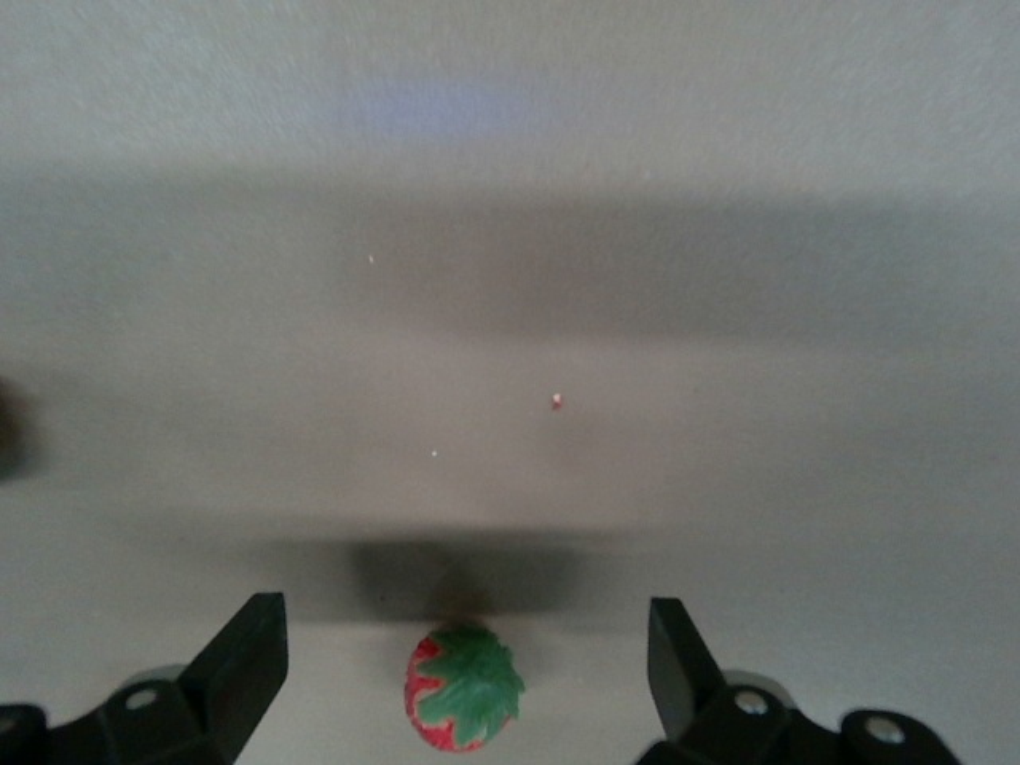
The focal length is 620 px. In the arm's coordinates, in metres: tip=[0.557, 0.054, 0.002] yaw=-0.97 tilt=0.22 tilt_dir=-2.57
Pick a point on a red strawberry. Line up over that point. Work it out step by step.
Red strawberry: pixel (462, 689)
Going straight down, the gripper lands at: (475, 585)
Error right in the picture ≈ -0.002 m
Error up in the picture ≈ -0.016 m
Picture right, in the arm's axes = (cos(yaw), sin(yaw)) = (cos(-0.97), sin(-0.97)) = (0.565, -0.825)
Picture up, in the arm's axes = (-sin(yaw), cos(yaw)) = (0.825, 0.565)
Move = error right * picture right + error up * picture up = -0.002 * (0.565, -0.825) + (-0.016) * (0.825, 0.565) = (-0.014, -0.007) m
Goal = tip + move = (0.557, 0.054) + (-0.014, -0.007) = (0.543, 0.047) m
Distance to move = sqrt((-0.014)^2 + (-0.007)^2) = 0.016 m
Already lined up (within 0.02 m)? 0.016 < 0.02, so yes
